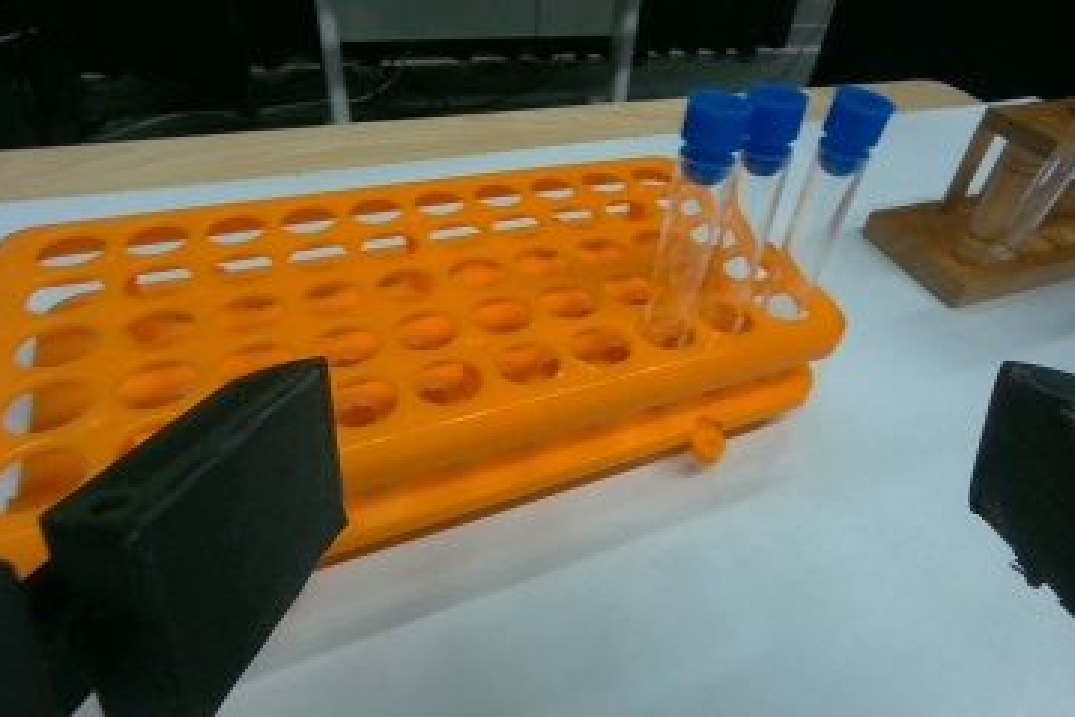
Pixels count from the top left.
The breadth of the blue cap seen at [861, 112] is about 0.5 in.
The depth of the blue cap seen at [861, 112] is 6.5 in.
